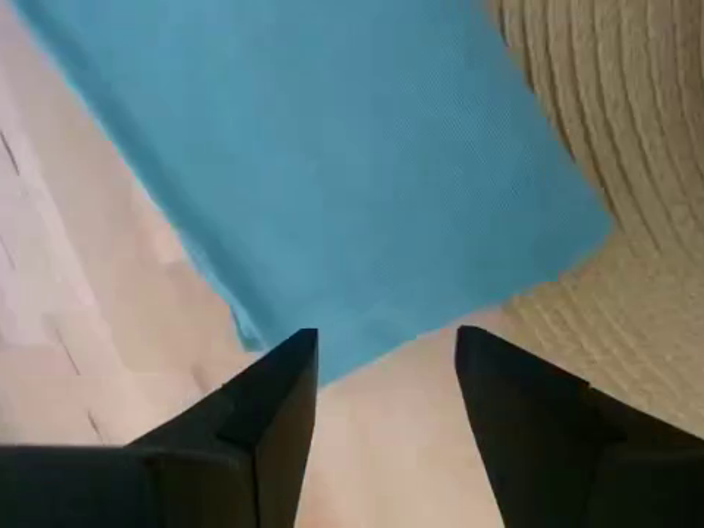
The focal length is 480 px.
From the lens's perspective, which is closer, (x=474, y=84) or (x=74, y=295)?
(x=474, y=84)

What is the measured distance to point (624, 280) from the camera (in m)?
0.132

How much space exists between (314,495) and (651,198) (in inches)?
6.70

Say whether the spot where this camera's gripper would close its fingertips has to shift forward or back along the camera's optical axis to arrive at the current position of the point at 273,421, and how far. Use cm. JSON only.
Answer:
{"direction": "back", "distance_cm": 4.7}

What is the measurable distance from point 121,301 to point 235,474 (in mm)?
177

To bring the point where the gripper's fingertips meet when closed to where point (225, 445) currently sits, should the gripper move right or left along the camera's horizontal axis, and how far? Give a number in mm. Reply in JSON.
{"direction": "left", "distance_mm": 25}

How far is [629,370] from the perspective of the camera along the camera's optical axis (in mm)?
140

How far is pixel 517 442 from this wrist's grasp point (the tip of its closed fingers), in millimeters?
38

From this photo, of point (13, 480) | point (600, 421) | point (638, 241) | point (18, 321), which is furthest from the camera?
point (18, 321)

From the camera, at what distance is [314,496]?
0.204m

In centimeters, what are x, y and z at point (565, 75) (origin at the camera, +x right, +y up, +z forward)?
(5.4, 4.8, 12.0)

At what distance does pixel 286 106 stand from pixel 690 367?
141mm

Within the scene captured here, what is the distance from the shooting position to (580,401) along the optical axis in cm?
6.9

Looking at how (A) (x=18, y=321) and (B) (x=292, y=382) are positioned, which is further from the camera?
(A) (x=18, y=321)

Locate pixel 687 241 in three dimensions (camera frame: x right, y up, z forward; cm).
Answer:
(8.7, 0.6, 12.3)

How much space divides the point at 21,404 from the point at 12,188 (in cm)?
12.5

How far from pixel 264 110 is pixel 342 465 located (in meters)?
0.139

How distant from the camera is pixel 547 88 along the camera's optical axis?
0.122 m

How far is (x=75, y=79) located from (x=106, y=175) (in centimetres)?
3.4

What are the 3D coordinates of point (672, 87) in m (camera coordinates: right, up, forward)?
(0.077, 0.042, 0.113)

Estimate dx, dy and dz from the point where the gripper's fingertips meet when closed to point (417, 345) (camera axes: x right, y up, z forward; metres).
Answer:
(0.012, -0.007, 0.052)

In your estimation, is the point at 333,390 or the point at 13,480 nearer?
the point at 13,480

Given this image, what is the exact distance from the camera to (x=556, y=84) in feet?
0.398

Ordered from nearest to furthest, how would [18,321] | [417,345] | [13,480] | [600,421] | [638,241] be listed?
[13,480], [600,421], [638,241], [417,345], [18,321]

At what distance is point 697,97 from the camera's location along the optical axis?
112mm

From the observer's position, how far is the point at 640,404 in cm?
14.2

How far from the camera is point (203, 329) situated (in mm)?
192
